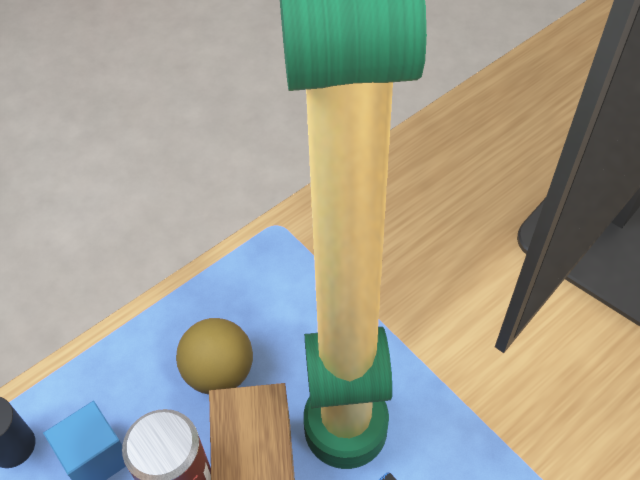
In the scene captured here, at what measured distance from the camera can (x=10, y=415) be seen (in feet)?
2.143

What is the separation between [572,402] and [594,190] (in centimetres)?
28.6

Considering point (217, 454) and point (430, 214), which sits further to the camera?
point (430, 214)

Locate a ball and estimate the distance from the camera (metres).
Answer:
(214, 355), 0.677 metres

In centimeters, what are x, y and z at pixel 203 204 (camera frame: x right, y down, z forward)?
(-25.1, -7.6, 174.8)

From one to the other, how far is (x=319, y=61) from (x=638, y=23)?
138mm

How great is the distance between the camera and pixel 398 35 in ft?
1.112

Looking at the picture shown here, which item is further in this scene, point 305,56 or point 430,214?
point 430,214

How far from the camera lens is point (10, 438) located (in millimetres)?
657

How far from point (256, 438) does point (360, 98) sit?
0.339 meters

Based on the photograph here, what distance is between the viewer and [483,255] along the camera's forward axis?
0.806 m

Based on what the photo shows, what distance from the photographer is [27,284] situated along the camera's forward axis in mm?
1640

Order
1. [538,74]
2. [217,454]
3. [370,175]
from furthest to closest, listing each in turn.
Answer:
1. [538,74]
2. [217,454]
3. [370,175]

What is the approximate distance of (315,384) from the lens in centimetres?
57.6

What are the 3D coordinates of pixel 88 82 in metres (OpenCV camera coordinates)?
(-0.560, -0.381, 1.966)

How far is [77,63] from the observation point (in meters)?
2.004

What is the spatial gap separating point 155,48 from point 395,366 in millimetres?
1501

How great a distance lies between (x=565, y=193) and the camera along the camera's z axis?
1.418 ft
